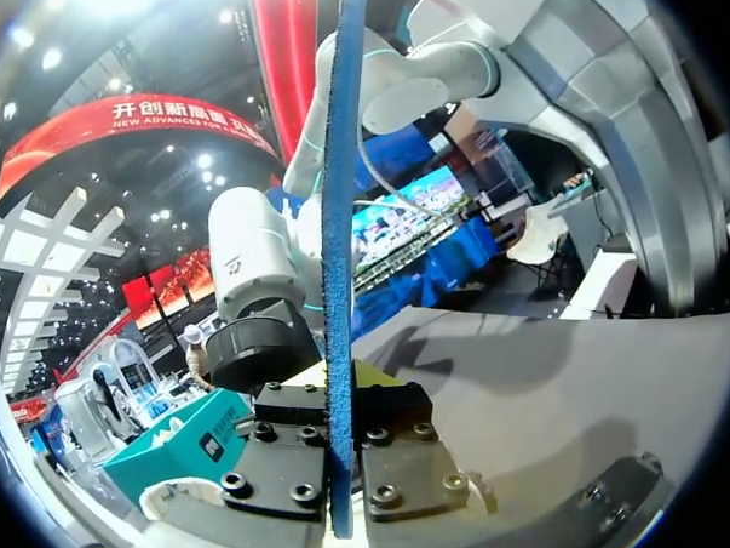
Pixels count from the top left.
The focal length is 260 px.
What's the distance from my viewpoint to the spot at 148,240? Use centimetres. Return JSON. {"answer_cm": 473.9}
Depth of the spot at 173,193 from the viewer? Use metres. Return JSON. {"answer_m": 4.324}
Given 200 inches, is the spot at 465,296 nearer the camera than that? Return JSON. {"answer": true}
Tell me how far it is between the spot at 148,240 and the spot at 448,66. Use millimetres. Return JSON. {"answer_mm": 7176}
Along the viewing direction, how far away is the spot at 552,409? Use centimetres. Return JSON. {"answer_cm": 17.4}
